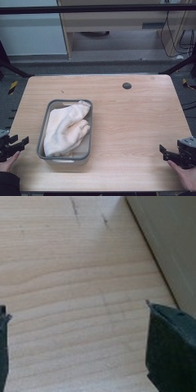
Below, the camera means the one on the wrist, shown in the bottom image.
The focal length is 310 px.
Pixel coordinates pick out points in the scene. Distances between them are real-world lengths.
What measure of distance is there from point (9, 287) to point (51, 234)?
0.182 ft

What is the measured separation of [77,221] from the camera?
0.773 ft

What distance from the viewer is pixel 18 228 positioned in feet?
0.716

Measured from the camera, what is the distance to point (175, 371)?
89 mm

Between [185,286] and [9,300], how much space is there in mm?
104

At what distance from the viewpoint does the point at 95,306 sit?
0.637ft

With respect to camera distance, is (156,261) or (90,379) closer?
(90,379)

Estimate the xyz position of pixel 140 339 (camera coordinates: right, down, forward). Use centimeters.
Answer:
(2.4, 2.7, 18.8)

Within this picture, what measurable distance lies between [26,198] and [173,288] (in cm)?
12.8

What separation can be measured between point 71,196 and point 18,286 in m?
0.098

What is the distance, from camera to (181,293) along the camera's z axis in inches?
7.84

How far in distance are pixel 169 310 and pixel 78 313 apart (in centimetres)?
9.4

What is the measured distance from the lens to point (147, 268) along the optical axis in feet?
0.729

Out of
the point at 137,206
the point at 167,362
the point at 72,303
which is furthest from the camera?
the point at 137,206

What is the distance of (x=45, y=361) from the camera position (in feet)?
0.543

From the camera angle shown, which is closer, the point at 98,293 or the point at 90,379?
the point at 90,379

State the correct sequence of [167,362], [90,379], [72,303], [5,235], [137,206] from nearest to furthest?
[167,362] → [90,379] → [72,303] → [5,235] → [137,206]

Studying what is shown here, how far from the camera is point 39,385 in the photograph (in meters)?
0.157

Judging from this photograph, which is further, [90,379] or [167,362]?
[90,379]

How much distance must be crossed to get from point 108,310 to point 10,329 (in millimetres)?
61

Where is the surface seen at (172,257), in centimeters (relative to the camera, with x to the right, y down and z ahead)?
(4.4, -2.2, 20.2)

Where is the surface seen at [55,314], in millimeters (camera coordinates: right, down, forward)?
(-26, 12, 184)

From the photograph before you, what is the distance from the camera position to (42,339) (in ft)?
0.566
